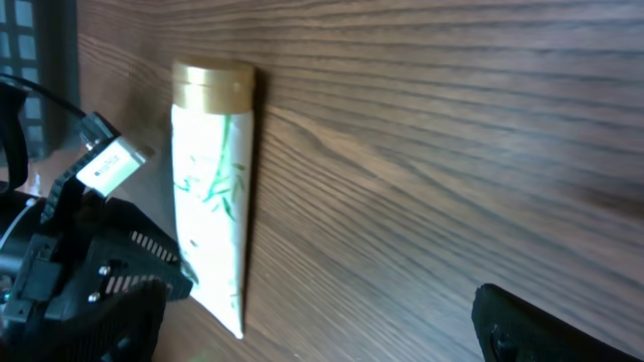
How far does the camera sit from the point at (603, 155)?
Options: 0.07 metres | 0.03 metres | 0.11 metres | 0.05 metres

0.11 metres

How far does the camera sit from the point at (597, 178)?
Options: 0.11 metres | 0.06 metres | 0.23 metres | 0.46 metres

0.11 metres

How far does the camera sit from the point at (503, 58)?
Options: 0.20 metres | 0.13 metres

0.13 metres

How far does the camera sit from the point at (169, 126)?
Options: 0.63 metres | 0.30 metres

0.30 metres

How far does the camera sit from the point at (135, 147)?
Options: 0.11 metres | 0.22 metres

0.22 metres

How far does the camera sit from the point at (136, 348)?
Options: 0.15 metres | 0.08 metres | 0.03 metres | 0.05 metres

0.08 metres

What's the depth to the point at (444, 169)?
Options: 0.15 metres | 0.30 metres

0.15 metres

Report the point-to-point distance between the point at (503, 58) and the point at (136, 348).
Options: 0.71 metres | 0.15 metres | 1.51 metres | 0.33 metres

0.15 metres

